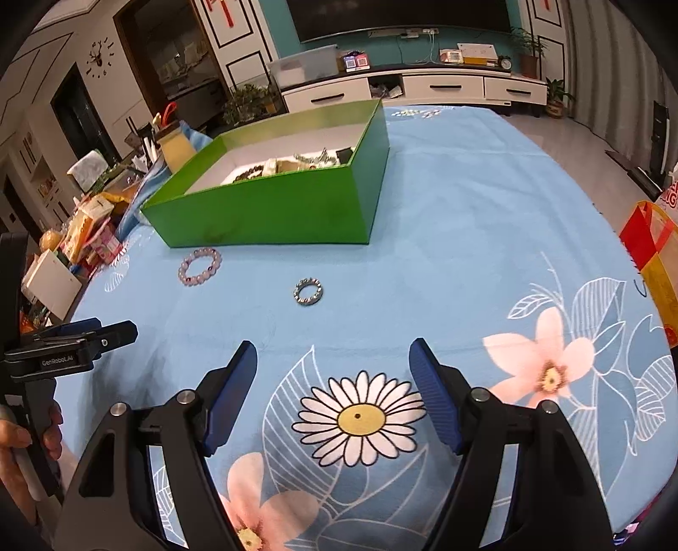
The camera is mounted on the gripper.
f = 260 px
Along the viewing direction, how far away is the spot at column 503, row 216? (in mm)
199 mm

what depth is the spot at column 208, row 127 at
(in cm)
282.9 cm

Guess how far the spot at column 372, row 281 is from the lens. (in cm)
19.1 cm

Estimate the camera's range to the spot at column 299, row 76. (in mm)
1399 mm

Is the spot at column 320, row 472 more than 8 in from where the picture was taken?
nope

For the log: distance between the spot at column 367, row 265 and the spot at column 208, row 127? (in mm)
3738 mm

